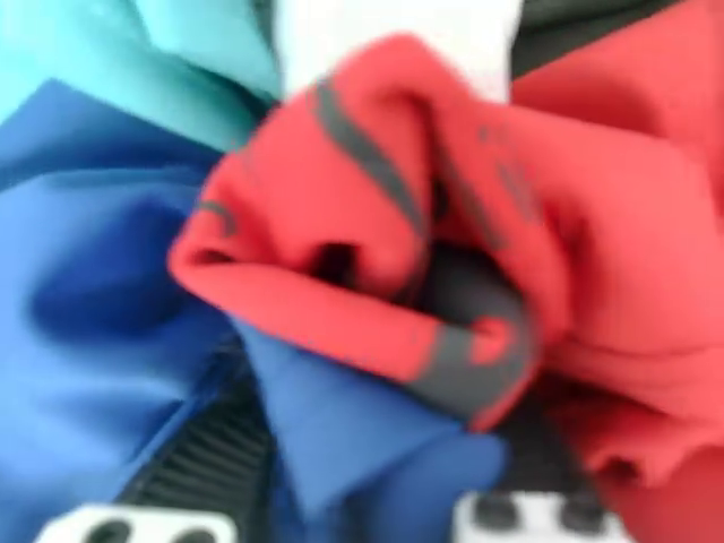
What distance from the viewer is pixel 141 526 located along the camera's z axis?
0.237ft

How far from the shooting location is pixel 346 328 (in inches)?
3.23

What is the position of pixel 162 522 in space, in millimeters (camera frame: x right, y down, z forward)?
(-27, 36, 73)

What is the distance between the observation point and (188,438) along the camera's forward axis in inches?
3.76

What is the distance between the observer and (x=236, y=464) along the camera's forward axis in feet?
0.299

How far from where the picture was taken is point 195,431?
0.097 m

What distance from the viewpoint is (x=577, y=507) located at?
0.076 meters

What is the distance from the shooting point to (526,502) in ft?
0.248

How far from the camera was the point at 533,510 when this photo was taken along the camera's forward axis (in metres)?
0.075

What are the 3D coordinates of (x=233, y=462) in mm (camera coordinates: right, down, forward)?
(-21, 34, 92)

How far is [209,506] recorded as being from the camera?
8.2 centimetres

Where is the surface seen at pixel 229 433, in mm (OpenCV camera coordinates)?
(-23, 31, 98)
